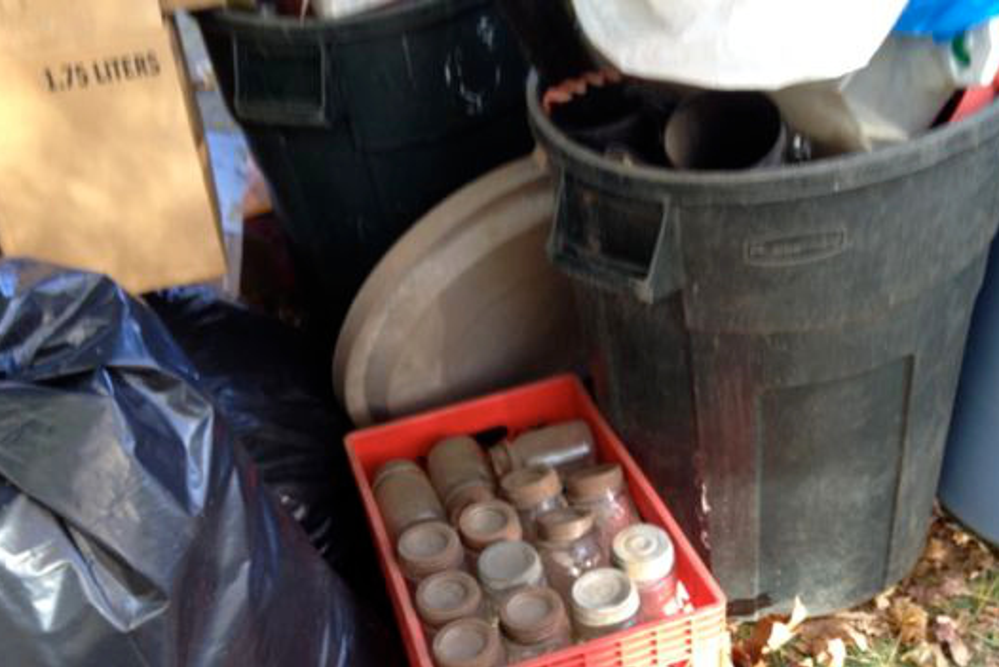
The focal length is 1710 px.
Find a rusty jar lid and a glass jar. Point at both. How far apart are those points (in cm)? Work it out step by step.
Rusty jar lid: pixel (603, 597), depth ≈ 202.3 cm
Glass jar: pixel (546, 447), depth ≈ 227.5 cm
Difference in the image plane ≈ 19.2 cm
Depth difference = 227.5 − 202.3 = 25.2 cm
Distance = √(difference in the image plane² + depth difference²) = √(19.2² + 25.2²) = 31.7 cm
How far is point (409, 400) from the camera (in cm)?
239.3
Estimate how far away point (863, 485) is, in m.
2.163
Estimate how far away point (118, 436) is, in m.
1.724
